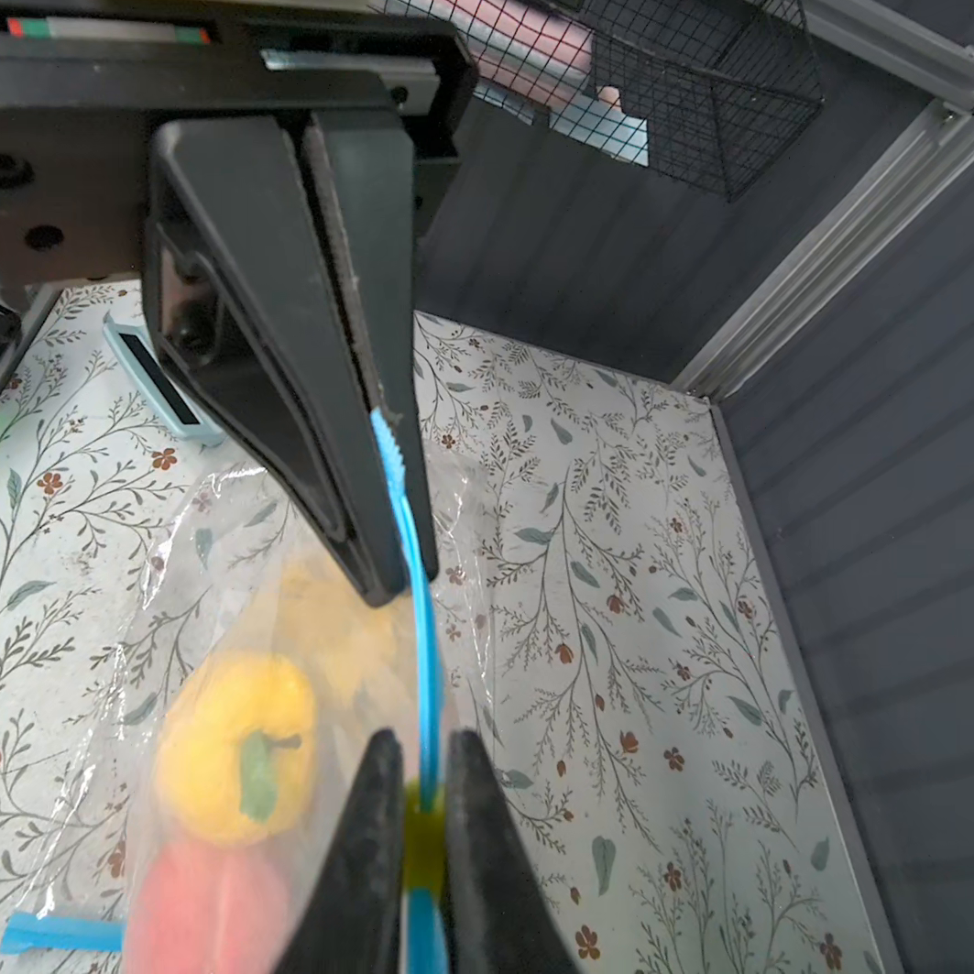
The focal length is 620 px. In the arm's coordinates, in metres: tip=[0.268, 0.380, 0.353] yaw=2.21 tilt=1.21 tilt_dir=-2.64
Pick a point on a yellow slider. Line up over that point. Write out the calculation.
Yellow slider: pixel (421, 826)
Spot straight below the gripper: (208, 922)
Error right in the picture: about -0.006 m, ignoring height (the point only appears right of the landing spot because of the viewpoint)
Error up in the picture: about -0.009 m, ignoring height (the point only appears above the landing spot because of the viewpoint)
Picture right, in the arm's axes = (cos(yaw), sin(yaw)) = (cos(2.21), sin(2.21)) = (-0.597, 0.803)
Picture up, in the arm's axes = (-sin(yaw), cos(yaw)) = (-0.803, -0.597)
Move = error right * picture right + error up * picture up = -0.006 * (-0.597, 0.803) + (-0.009) * (-0.803, -0.597) = (0.011, 0.001) m
New position = tip + move = (0.268, 0.380) + (0.011, 0.001) = (0.279, 0.381) m
Length of the move = sqrt(0.011^2 + 0.001^2) = 0.011 m
Lined up already (within 0.02 m)? 0.011 < 0.02, so yes
